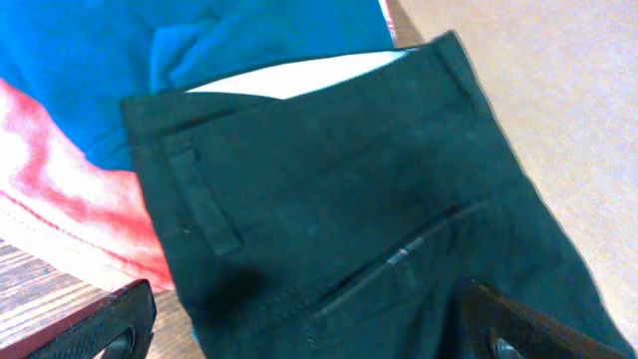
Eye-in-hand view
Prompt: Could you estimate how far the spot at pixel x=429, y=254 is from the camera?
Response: approximately 174 mm

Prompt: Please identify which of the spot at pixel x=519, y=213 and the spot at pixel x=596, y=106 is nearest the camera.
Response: the spot at pixel x=519, y=213

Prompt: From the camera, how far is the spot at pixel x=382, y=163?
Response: approximately 176 mm

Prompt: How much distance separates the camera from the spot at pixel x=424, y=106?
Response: approximately 195 mm

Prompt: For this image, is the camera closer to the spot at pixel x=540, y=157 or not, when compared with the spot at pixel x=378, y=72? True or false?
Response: false

